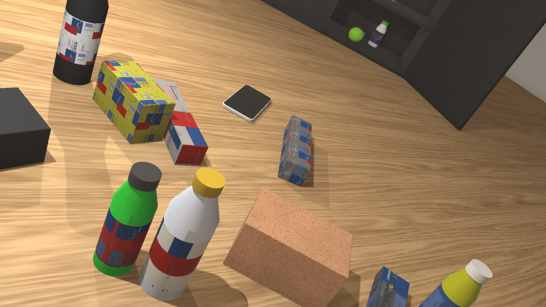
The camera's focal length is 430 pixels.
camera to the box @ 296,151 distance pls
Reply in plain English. About 31.1 inches from the camera.
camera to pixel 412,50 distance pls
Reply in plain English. About 72.9 inches from the camera.
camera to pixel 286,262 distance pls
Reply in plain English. About 20.8 inches from the camera.
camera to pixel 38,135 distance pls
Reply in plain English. About 20.7 inches from the camera.
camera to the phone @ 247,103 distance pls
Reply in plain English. About 37.1 inches from the camera.
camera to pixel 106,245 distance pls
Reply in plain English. About 17.7 inches from the camera.
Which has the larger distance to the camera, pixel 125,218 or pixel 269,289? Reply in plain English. That's pixel 269,289.
